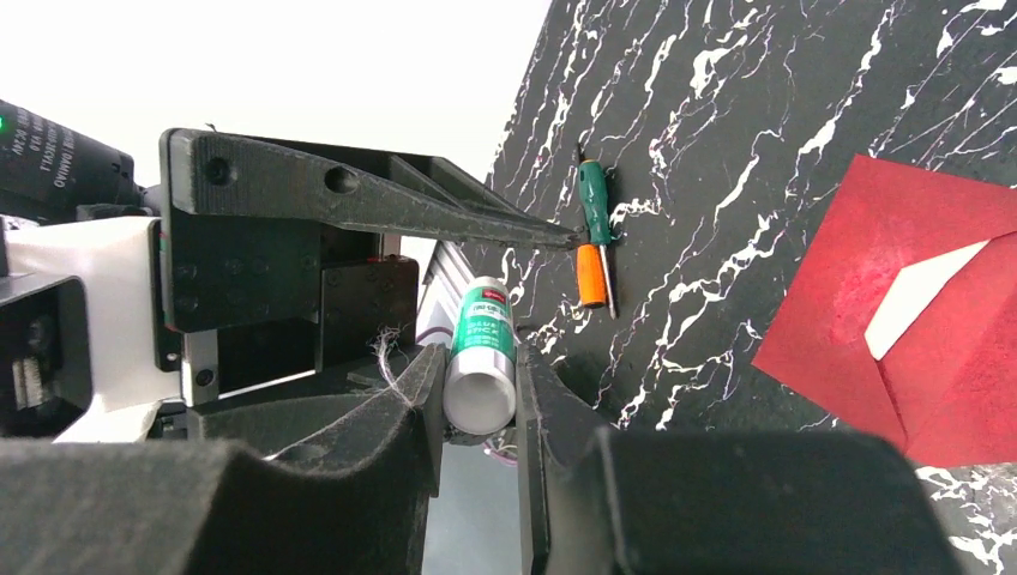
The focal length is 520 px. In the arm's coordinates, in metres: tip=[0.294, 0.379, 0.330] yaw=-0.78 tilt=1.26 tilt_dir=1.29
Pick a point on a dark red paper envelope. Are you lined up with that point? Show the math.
Dark red paper envelope: at (930, 398)
Where the gripper would land if lowered straight down: (482, 354)
Gap right in the picture ≈ 0.012 m
Gap up in the picture ≈ -0.029 m
Picture right, in the arm's axes = (cos(yaw), sin(yaw)) = (cos(-0.78), sin(-0.78)) = (0.711, -0.703)
Picture up, in the arm's axes = (-sin(yaw), cos(yaw)) = (0.703, 0.711)
Move = gap right * picture right + gap up * picture up = 0.012 * (0.711, -0.703) + (-0.029) * (0.703, 0.711) = (-0.012, -0.029) m
Target = tip + move = (0.294, 0.379) + (-0.012, -0.029) = (0.282, 0.350) m
Distance to move = sqrt((-0.012)^2 + (-0.029)^2) = 0.031 m
Lined up (within 0.02 m)? 0.031 >= 0.02, so no
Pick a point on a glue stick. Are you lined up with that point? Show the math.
Glue stick: at (477, 401)
Where the gripper would land if lowered straight down: (482, 354)
Gap right in the picture ≈ 0.013 m
Gap up in the picture ≈ -0.012 m
Picture right, in the arm's axes = (cos(yaw), sin(yaw)) = (cos(-0.78), sin(-0.78)) = (0.711, -0.703)
Picture up, in the arm's axes = (-sin(yaw), cos(yaw)) = (0.703, 0.711)
Move = gap right * picture right + gap up * picture up = 0.013 * (0.711, -0.703) + (-0.012) * (0.703, 0.711) = (0.001, -0.018) m
Target = tip + move = (0.294, 0.379) + (0.001, -0.018) = (0.295, 0.361) m
Distance to move = sqrt(0.001^2 + (-0.018)^2) = 0.018 m
Lined up (within 0.02 m)? 0.018 < 0.02, so yes
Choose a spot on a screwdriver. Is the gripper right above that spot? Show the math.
Screwdriver: at (591, 173)
Where the gripper would land if lowered straight down: (482, 354)
Gap right in the picture ≈ -0.240 m, ignoring height (the point only appears right of the landing spot because of the viewpoint)
Gap up in the picture ≈ 0.179 m
Picture right, in the arm's axes = (cos(yaw), sin(yaw)) = (cos(-0.78), sin(-0.78)) = (0.711, -0.703)
Picture up, in the arm's axes = (-sin(yaw), cos(yaw)) = (0.703, 0.711)
Move = gap right * picture right + gap up * picture up = -0.240 * (0.711, -0.703) + 0.179 * (0.703, 0.711) = (-0.045, 0.296) m
Target = tip + move = (0.294, 0.379) + (-0.045, 0.296) = (0.249, 0.675) m
Distance to move = sqrt((-0.045)^2 + 0.296^2) = 0.299 m
Lined up (within 0.02 m)? 0.299 >= 0.02, so no
